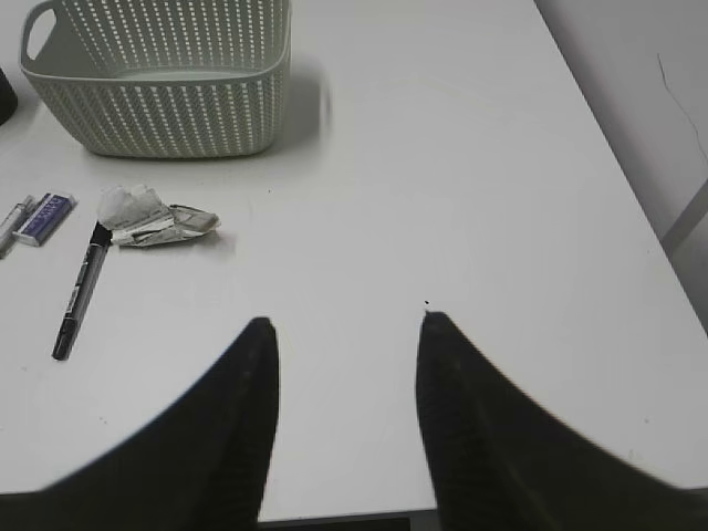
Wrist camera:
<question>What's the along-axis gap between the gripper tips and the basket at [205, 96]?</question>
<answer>31.6 centimetres.</answer>
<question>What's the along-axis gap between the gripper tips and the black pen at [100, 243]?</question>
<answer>27.3 centimetres.</answer>
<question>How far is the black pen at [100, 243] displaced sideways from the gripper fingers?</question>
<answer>Left 18.1 centimetres.</answer>
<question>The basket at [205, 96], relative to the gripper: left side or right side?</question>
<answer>Left.</answer>
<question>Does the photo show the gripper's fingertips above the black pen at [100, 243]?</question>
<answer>No.</answer>
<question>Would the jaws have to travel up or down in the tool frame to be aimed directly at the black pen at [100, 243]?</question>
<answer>Down.</answer>
